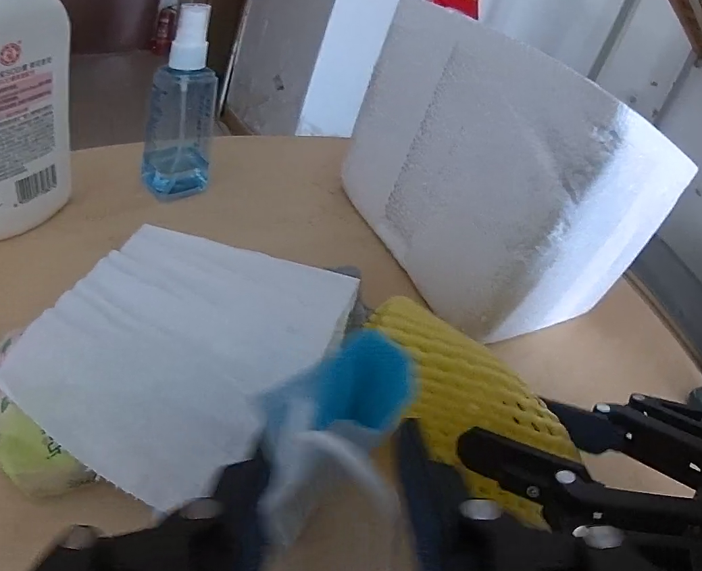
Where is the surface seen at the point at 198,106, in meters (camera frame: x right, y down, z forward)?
(-0.092, -0.112, 0.228)

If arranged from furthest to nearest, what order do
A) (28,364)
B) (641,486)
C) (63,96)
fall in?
(641,486), (63,96), (28,364)

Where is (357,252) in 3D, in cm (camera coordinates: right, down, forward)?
(0.4, -2.2, 27.4)

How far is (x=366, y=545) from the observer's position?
0.450ft

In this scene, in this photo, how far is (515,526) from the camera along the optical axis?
0.068m

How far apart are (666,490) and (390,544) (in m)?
0.217

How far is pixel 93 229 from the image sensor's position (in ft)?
0.706

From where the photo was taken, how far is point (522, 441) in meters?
0.130

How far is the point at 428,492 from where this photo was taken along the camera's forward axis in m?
0.082

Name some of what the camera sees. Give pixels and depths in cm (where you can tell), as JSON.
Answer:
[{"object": "spray bottle", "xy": [181, 136], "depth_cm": 23.6}, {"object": "lotion pump bottle", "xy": [5, 109]}, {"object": "white foam sheets", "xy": [174, 339], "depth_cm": 14.9}, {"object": "green tissue pack", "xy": [26, 448], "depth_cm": 10.6}]

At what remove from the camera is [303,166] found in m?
0.338

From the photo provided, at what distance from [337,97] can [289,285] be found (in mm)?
1519

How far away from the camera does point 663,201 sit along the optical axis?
216 mm

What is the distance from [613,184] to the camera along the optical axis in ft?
0.541

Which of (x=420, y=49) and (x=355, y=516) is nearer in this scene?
(x=355, y=516)

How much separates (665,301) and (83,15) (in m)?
4.217

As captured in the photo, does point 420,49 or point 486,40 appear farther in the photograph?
point 420,49

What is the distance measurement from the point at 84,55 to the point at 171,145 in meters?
3.712
